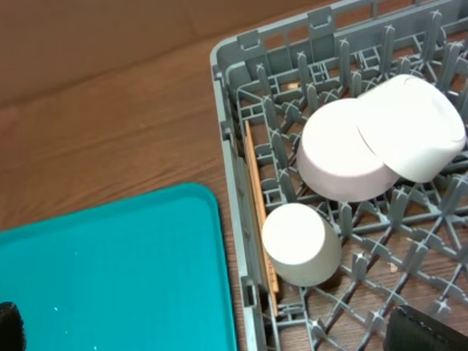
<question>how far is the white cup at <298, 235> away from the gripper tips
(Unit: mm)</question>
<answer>258</answer>
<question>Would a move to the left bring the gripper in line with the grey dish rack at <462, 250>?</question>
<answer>Nope</answer>
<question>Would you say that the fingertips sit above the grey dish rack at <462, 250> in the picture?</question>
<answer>Nope</answer>
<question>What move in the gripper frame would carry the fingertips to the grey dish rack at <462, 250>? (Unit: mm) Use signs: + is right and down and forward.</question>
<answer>257, 144, 245</answer>
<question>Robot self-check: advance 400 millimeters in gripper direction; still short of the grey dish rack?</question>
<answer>Nope</answer>
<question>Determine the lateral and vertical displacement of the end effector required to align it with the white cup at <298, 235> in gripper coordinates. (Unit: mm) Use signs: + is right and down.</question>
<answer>83, 110</answer>
